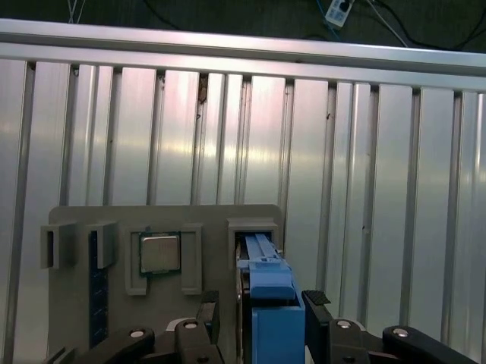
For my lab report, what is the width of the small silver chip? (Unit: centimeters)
3
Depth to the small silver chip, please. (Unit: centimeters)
26
